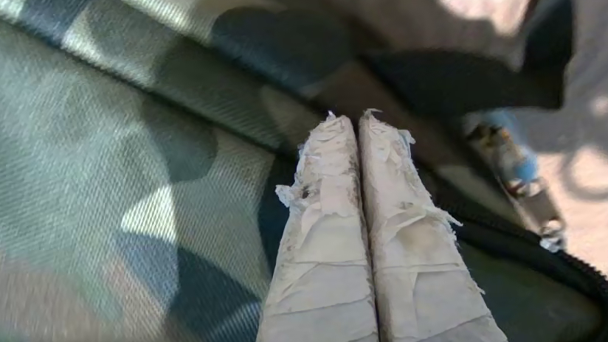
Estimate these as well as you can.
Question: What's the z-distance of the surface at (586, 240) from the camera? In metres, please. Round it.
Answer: I'd estimate 0.35 m.

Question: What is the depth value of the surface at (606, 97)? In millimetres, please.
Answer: Maybe 294 mm.

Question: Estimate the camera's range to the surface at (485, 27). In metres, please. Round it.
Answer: Around 0.27 m.

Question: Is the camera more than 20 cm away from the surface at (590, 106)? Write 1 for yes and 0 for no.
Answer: 1

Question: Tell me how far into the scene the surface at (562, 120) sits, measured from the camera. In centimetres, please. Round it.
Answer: 30 cm from the camera.

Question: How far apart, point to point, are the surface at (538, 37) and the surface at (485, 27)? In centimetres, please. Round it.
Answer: The distance is about 3 cm.

